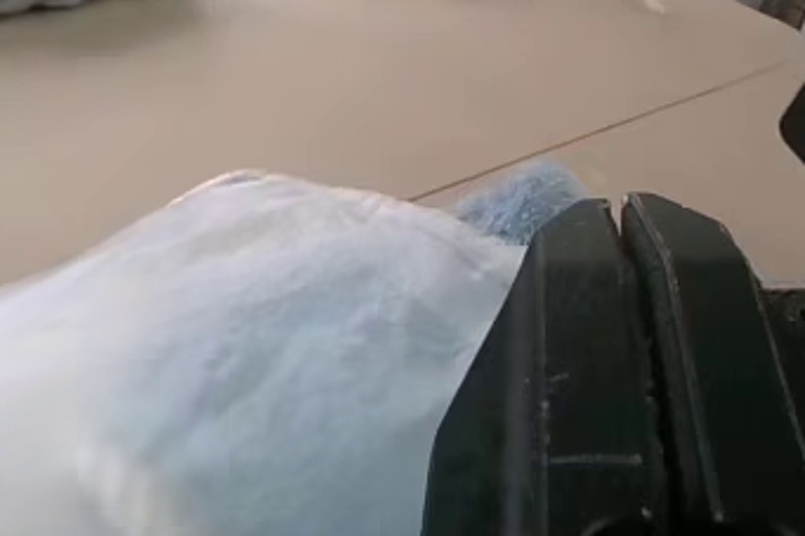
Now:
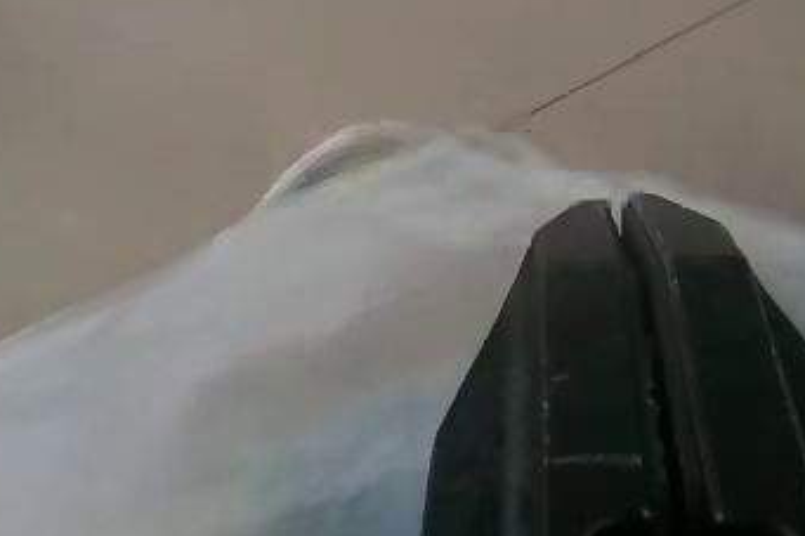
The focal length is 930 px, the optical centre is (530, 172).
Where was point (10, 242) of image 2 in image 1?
out of view
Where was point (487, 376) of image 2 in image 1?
on the gripper
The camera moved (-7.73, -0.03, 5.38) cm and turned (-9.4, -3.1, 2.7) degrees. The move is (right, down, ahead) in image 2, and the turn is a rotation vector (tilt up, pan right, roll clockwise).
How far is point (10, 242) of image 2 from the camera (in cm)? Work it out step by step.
In image 1: out of view, so can't triangulate
Depth by eye ≈ 15.1 cm
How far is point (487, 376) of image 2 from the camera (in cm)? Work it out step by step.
In image 1: it moves with the camera, so can't triangulate
Depth by eye ≈ 7.0 cm
